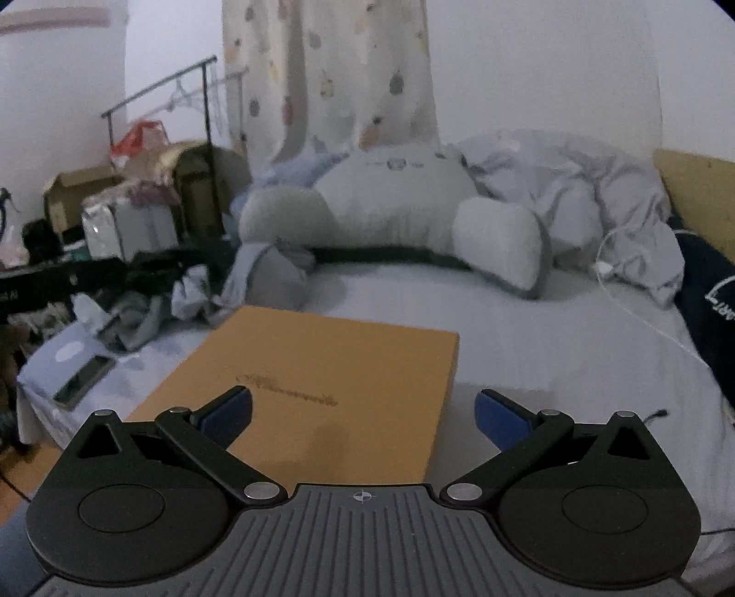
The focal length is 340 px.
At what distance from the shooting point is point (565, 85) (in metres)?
1.054

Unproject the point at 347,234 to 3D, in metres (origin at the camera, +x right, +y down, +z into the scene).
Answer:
(-0.045, -0.191, 0.869)

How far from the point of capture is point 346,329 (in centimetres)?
40.4

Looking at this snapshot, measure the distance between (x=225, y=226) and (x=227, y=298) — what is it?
16.22 inches

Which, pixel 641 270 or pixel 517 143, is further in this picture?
pixel 517 143

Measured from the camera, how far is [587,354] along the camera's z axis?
0.497m

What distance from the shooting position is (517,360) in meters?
0.512

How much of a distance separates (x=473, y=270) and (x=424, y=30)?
47.01 inches

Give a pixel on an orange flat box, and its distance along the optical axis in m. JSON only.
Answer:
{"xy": [331, 372], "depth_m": 0.341}

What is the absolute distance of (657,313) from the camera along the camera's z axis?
58.3 cm

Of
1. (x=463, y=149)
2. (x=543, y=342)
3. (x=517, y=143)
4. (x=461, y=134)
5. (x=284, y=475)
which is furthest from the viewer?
(x=461, y=134)

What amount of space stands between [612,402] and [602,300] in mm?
369

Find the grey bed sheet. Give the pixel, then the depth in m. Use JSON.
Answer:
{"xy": [528, 349], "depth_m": 0.534}

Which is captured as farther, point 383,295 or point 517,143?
point 517,143

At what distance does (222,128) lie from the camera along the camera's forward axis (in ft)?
5.318

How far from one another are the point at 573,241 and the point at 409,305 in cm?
49.8

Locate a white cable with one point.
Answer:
(659, 331)

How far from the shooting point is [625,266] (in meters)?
0.733

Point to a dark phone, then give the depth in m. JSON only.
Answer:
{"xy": [85, 381], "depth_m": 0.496}

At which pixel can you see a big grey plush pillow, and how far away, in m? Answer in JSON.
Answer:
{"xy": [395, 207], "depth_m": 0.819}

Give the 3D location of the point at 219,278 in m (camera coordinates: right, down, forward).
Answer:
(-0.311, -0.066, 0.695)

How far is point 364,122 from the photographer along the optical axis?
1.428 m
